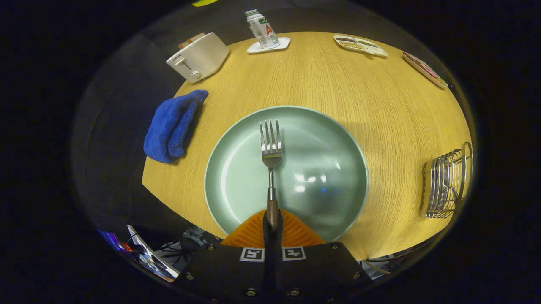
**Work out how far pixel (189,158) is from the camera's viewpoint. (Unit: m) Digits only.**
0.246

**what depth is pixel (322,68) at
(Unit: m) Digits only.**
0.227

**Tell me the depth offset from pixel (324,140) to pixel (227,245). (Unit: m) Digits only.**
-0.094

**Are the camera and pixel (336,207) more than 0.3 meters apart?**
no

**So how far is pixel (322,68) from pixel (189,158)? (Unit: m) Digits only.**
0.358

